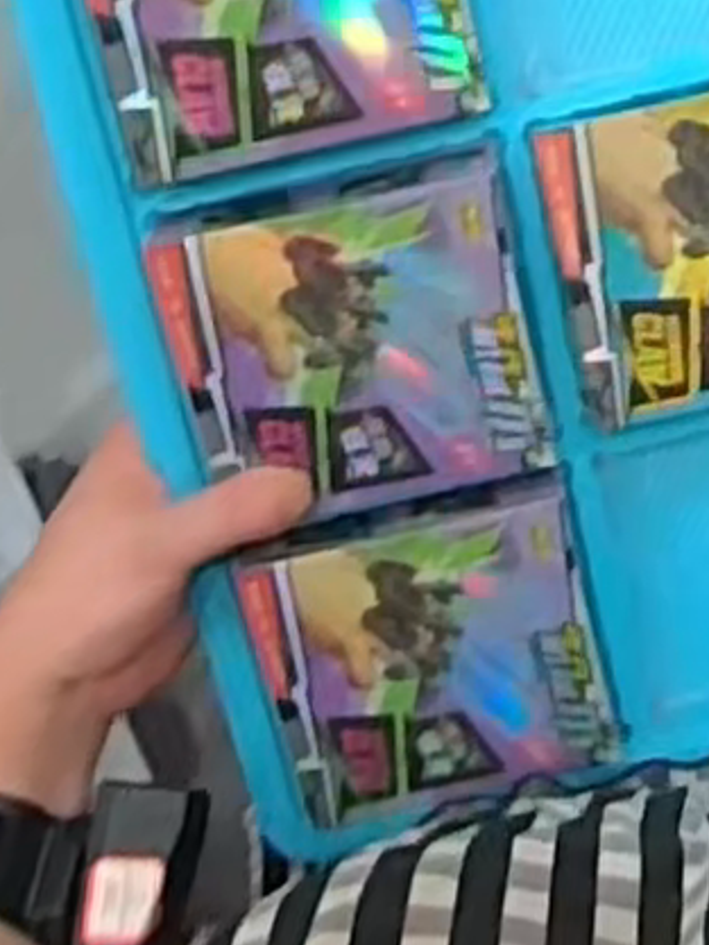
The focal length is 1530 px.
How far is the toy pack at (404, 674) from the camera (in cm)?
52.9
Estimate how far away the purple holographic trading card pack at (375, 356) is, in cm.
50.7
